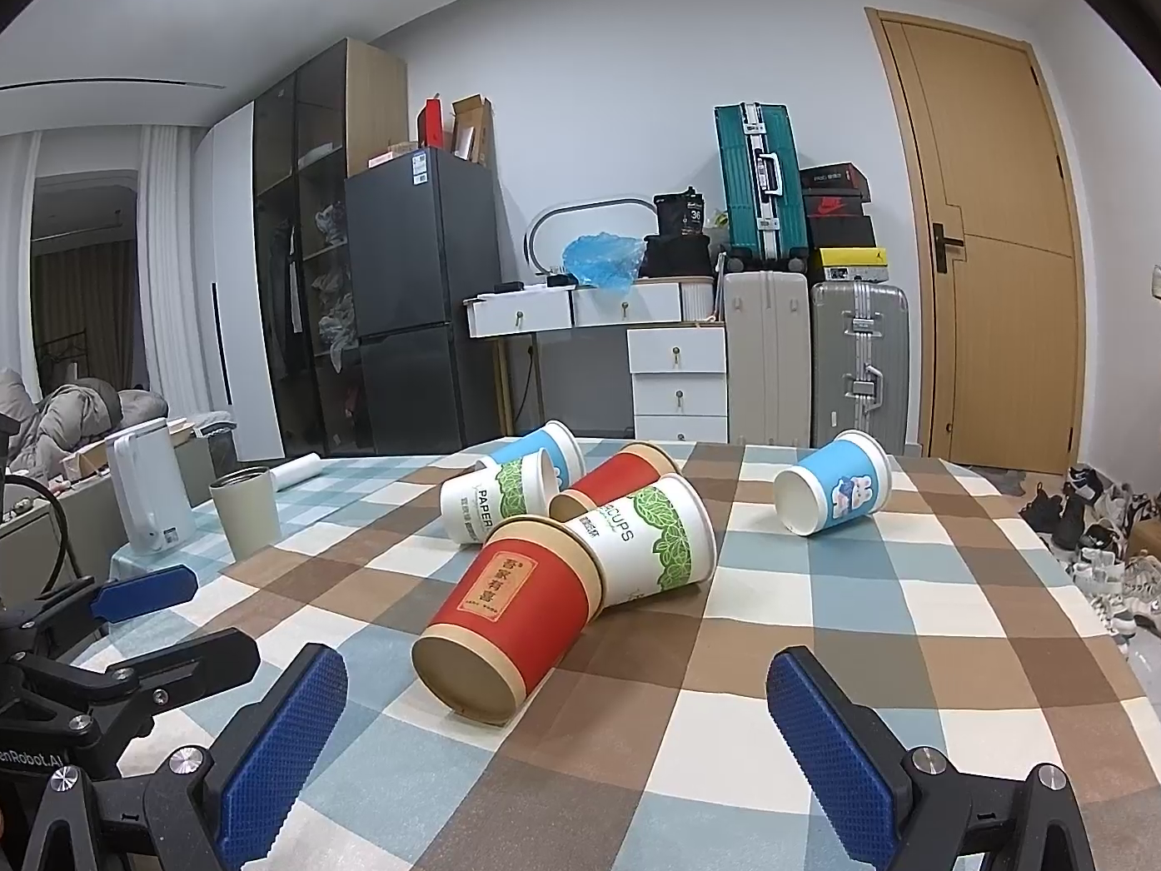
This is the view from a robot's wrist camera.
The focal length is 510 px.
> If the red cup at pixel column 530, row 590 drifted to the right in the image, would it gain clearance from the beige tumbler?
yes
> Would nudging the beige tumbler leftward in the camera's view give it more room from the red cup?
yes
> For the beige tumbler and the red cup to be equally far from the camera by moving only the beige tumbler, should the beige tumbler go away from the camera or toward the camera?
toward the camera
